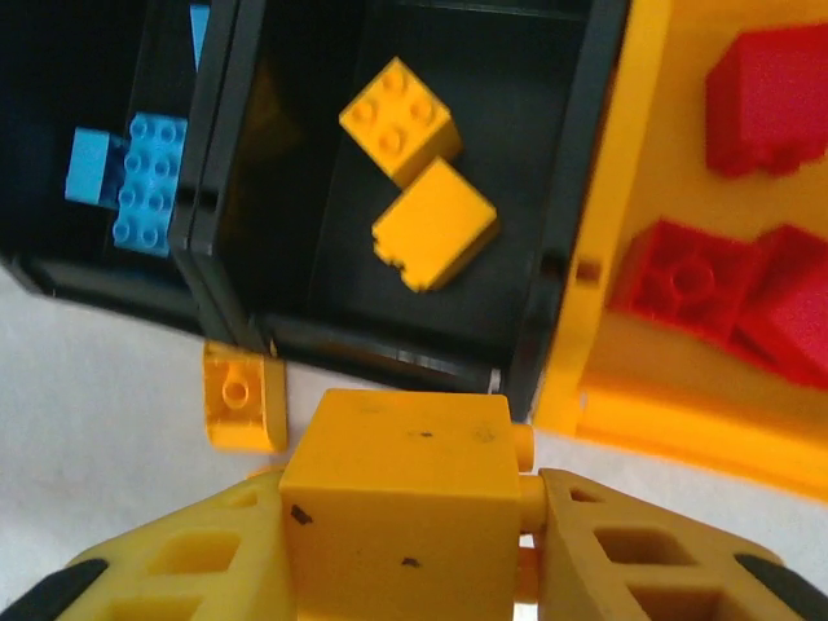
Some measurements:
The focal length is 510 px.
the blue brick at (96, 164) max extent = 3.3 cm
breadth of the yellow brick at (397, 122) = 3.6 cm
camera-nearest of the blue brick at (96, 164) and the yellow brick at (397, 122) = the yellow brick
